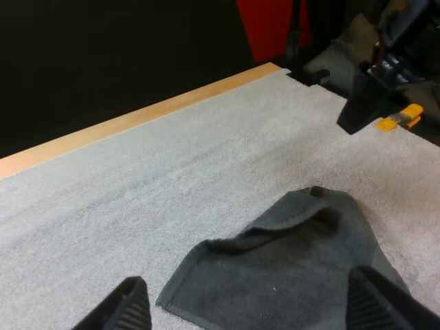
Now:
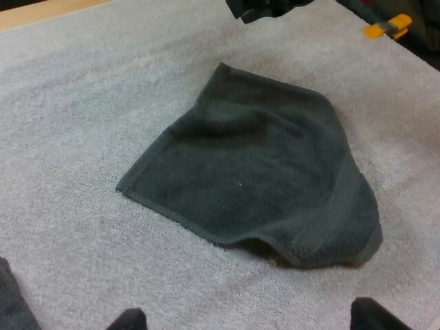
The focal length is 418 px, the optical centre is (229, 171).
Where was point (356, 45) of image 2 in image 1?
[372, 139]
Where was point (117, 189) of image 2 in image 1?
[157, 303]
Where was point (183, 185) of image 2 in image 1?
[219, 293]
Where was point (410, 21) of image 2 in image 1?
[421, 110]
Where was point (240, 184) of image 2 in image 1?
[274, 289]
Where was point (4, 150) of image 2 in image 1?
[53, 273]
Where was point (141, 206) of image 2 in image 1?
[181, 319]
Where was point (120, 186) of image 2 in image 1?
[160, 300]
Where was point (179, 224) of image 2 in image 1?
out of view
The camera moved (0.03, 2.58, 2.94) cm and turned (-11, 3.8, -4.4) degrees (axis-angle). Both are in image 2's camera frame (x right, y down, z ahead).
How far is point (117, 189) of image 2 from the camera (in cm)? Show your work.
Same point in image 1: (157, 303)
Lens distortion: small
Corrected for the turn = (157, 303) rotated by (11, -3.8, 4.4) degrees = (125, 213)
Shift in y = 213 - 189 = 24 px
Pixels from centre = 213 - 171 = 42 px
Depth = (focal length * move down - pixels from centre * move ahead) / shift = (418 * 2.58 - 42 * 2.94) / 24 = (1078.44 - 123.48) / 24 = 954.96 / 24 = 39.8 cm
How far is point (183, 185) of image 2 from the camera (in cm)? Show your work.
Same point in image 1: (219, 293)
Lens distortion: small
Corrected for the turn = (219, 293) rotated by (11, -3.8, 4.4) degrees = (186, 208)
Shift in y = 208 - 185 = 23 px
Pixels from centre = 208 - 171 = 37 px
Depth = (focal length * move down - pixels from centre * move ahead) / shift = (418 * 2.58 - 37 * 2.94) / 23 = (1078.44 - 108.78) / 23 = 969.66 / 23 = 42.2 cm
